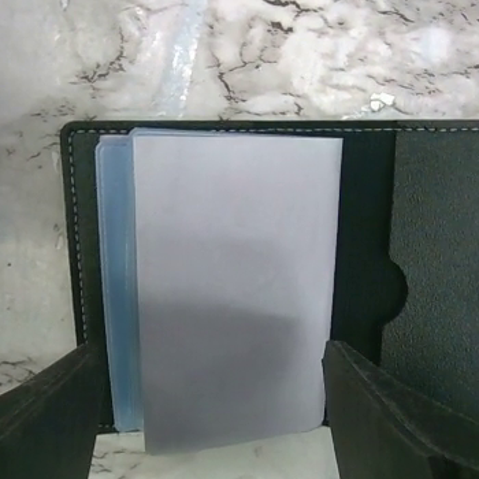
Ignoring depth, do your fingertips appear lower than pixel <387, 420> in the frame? No.
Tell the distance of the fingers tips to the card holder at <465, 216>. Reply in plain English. Roughly 87 mm.
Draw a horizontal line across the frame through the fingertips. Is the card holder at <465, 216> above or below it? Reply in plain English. In the frame, the card holder at <465, 216> is above the fingertips.
